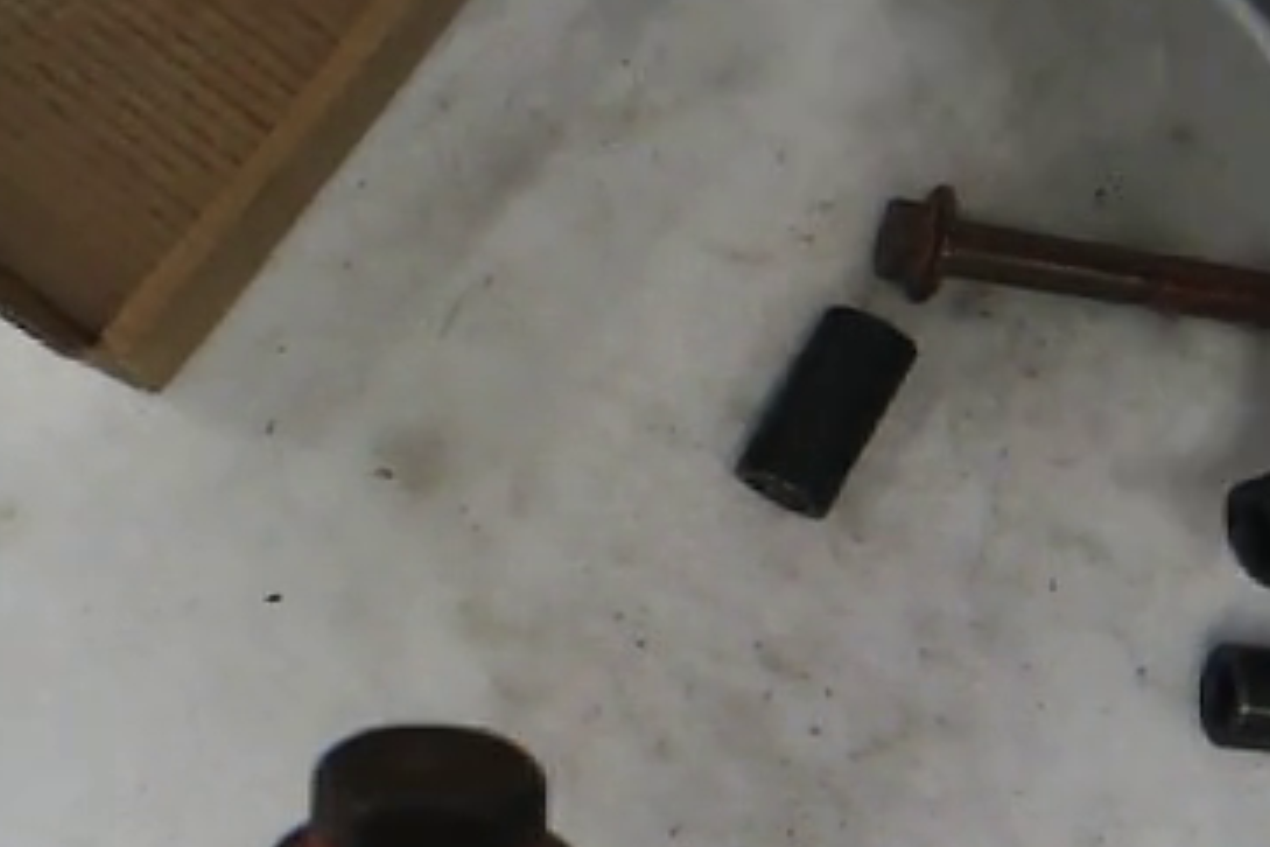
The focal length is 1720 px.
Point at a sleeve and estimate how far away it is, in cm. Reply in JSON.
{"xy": [827, 407], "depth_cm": 29.4}
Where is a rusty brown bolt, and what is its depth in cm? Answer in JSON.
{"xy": [421, 838], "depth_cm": 10.4}
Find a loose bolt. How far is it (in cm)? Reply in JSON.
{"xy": [1093, 274], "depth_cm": 29.9}
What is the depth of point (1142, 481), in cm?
30.4
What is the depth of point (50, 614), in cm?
31.4
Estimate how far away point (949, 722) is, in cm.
30.2
